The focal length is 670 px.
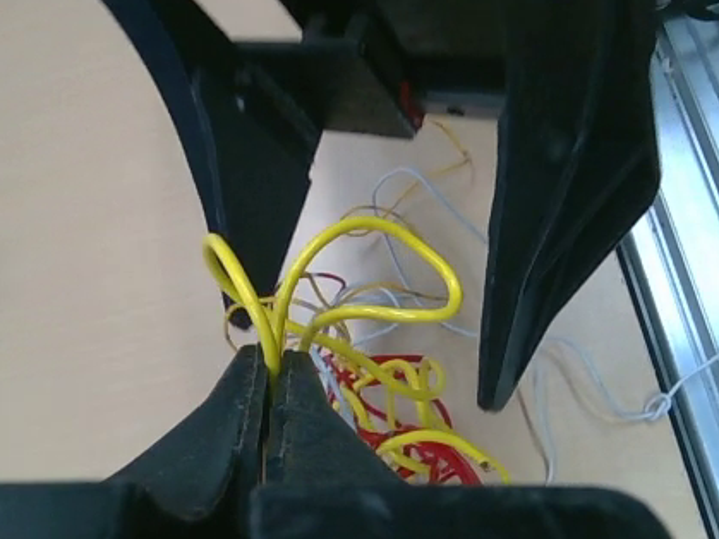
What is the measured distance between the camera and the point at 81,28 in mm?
430

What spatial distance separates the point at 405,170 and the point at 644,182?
0.182m

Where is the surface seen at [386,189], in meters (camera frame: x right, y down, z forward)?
(0.014, -0.042, 0.358)

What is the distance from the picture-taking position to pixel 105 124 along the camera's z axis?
402 millimetres

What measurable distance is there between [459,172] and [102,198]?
205mm

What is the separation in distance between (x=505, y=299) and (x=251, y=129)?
97 millimetres

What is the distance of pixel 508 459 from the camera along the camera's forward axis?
0.306 meters

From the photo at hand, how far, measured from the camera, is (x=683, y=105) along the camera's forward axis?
34.3 centimetres

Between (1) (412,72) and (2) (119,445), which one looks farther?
(2) (119,445)

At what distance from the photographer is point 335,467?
0.082m

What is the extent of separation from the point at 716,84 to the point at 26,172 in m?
0.386

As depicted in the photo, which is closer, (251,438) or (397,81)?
(251,438)

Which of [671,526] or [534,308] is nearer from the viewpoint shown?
[534,308]

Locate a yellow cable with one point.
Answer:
(338, 229)

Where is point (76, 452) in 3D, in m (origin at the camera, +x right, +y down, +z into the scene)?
(-0.149, 0.096, 0.339)

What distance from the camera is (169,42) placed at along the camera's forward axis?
0.596 feet

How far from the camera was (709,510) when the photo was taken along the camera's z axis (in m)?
0.287

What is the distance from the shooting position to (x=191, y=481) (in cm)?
7.6
